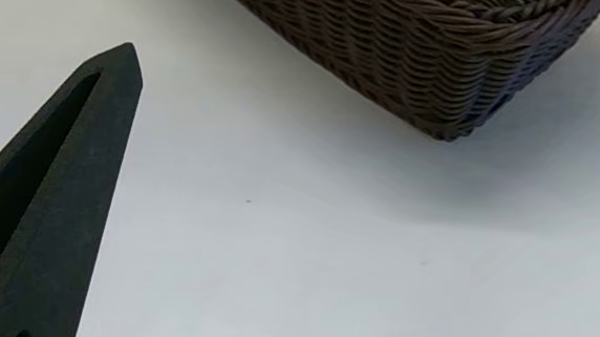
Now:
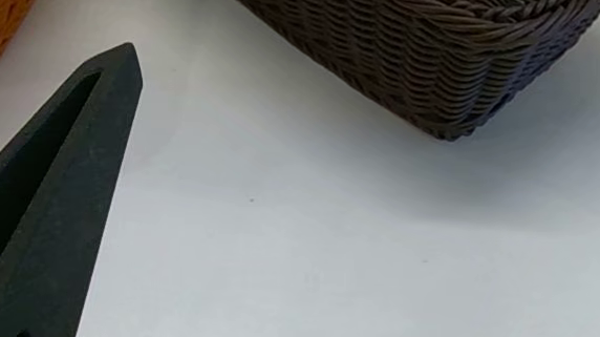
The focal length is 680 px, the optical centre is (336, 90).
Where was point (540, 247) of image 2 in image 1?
[539, 249]
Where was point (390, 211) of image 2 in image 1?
[388, 212]
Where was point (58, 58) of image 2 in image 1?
[53, 56]
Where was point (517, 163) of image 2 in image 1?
[516, 164]
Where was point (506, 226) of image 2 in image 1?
[504, 227]
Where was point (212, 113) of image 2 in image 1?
[209, 113]
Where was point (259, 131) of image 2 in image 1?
[256, 131]
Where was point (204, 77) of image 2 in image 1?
[200, 76]
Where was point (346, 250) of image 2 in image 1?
[343, 251]
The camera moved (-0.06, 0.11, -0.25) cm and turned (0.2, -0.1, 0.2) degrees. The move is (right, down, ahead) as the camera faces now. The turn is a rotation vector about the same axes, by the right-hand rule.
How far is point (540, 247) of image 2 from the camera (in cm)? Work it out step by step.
Match in image 1: (539, 249)
Lens distortion: small
With the camera's turn undone = (539, 249) rotated by (-0.2, 0.1, -0.2) degrees = (541, 251)
Disparity in y = 251 − 247 = 4 px, too small to triangulate
Estimated depth ≈ 31.5 cm
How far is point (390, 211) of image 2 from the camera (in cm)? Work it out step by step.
Match in image 1: (388, 212)
Lens distortion: small
With the camera's turn undone = (388, 212) rotated by (-0.2, 0.1, -0.2) degrees = (390, 214)
Disparity in y = 214 − 211 = 3 px, too small to triangulate
Estimated depth ≈ 32.5 cm
